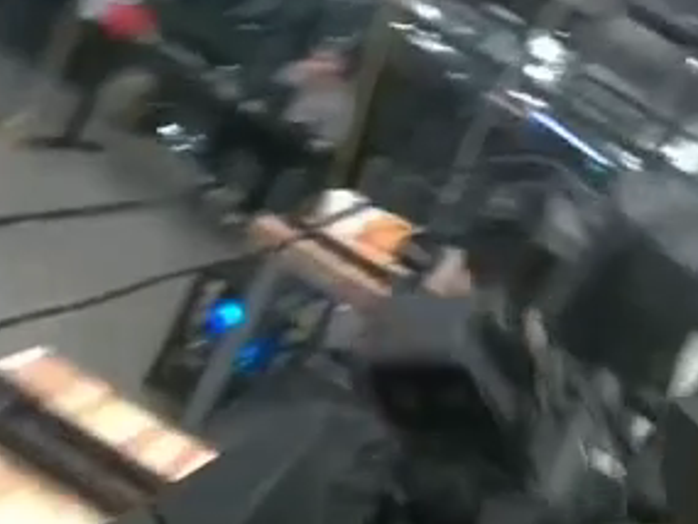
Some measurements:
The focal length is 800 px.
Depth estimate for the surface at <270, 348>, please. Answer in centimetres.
Looks like 280.6 centimetres.
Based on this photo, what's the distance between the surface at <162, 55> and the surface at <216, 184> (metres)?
It comes to 0.741 metres.
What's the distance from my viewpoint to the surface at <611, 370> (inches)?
11.7 inches.
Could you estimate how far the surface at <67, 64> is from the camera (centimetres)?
I'd say 467.2 centimetres.
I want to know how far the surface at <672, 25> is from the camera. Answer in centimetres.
It's about 430.0 centimetres away.
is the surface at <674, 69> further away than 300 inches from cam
No.
